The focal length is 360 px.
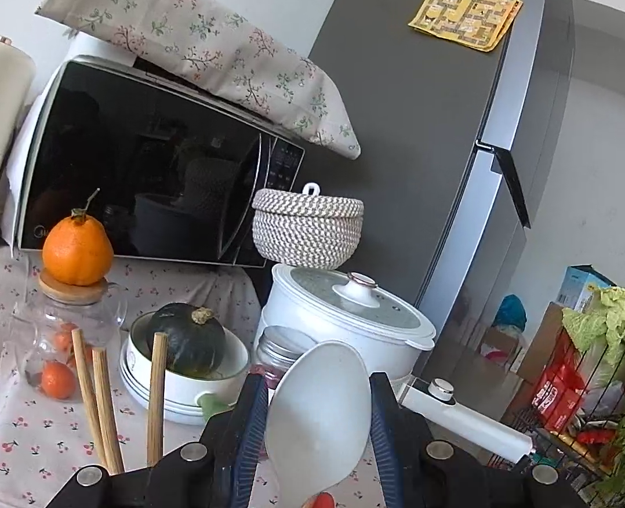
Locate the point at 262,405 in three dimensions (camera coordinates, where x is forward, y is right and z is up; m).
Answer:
(0.107, -0.016, -0.049)

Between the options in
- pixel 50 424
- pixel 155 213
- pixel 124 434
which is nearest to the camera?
pixel 50 424

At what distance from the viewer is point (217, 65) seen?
44.1 centimetres

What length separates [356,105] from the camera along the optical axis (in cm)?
83.1

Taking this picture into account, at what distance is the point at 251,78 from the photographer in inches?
19.64

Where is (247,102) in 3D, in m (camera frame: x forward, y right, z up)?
(0.510, -0.099, 0.235)

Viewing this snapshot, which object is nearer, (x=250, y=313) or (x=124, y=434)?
(x=124, y=434)

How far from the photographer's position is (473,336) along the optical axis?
43.39 inches

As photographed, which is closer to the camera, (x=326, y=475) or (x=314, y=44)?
(x=326, y=475)

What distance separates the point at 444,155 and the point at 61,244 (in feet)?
2.245

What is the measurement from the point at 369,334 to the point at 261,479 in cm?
20.0

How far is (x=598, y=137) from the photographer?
2.278 metres

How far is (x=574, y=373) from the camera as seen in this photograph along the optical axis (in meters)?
0.430

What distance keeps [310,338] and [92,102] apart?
15.48 inches

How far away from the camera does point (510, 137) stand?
0.604 m

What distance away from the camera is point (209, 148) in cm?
52.0

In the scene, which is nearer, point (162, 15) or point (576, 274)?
point (162, 15)

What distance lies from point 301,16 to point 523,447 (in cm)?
114.5

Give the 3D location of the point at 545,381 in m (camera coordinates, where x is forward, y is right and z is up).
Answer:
(0.471, 0.390, -0.202)

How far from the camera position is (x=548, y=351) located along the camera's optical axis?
39.82 inches

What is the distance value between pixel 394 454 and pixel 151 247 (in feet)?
1.676

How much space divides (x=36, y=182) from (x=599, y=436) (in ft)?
2.800

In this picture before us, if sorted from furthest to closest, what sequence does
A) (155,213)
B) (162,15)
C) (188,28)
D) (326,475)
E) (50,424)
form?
1. (155,213)
2. (188,28)
3. (162,15)
4. (50,424)
5. (326,475)
